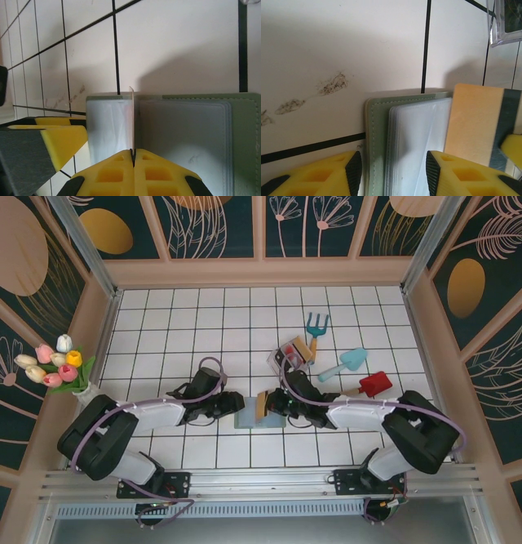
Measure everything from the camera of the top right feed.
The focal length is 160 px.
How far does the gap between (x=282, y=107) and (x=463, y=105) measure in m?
0.118

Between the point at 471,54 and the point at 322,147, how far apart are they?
14.9 centimetres

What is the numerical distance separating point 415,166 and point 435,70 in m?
0.073

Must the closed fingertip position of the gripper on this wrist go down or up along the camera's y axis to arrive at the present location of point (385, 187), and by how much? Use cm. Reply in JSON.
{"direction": "down", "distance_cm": 2.4}

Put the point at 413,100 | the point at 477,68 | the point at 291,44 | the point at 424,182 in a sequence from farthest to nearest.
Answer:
the point at 477,68
the point at 424,182
the point at 413,100
the point at 291,44

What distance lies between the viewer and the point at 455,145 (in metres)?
0.132

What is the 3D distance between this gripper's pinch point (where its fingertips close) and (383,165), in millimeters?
13

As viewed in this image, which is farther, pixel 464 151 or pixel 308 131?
pixel 464 151

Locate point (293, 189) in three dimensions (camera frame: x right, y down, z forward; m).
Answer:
(-0.035, 0.032, 0.057)

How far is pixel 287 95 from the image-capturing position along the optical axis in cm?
6.7

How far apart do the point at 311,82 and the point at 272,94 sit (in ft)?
0.050

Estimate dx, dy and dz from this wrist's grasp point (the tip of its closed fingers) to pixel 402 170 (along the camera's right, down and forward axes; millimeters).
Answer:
(7, 14, 14)

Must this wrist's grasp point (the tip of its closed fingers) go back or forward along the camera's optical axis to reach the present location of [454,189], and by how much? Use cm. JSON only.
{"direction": "back", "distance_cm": 3.9}

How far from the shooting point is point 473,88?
121mm

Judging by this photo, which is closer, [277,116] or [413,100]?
[277,116]

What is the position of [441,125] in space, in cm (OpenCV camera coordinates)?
(4.1, 2.1, 13.1)

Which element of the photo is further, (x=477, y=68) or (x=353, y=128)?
(x=477, y=68)

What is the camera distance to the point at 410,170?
0.115m

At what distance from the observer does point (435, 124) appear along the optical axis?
124 mm

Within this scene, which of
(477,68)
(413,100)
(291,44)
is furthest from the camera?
(477,68)

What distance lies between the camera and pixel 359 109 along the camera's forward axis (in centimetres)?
8.9

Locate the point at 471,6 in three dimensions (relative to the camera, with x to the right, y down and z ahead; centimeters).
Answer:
(7.1, -8.1, 14.0)

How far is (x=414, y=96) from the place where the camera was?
11.2 cm

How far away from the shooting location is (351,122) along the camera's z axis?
8.7 cm

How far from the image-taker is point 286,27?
0.063 metres

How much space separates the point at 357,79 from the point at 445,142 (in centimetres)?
9.7

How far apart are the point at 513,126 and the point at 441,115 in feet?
0.176
